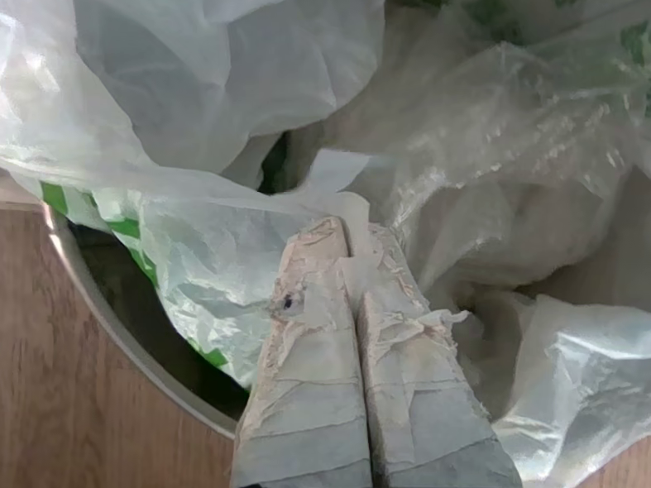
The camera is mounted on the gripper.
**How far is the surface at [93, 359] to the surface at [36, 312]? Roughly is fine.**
67 millimetres

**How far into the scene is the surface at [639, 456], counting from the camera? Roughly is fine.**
449 millimetres

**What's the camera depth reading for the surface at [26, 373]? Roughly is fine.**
460 millimetres

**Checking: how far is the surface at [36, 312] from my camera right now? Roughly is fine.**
461 millimetres

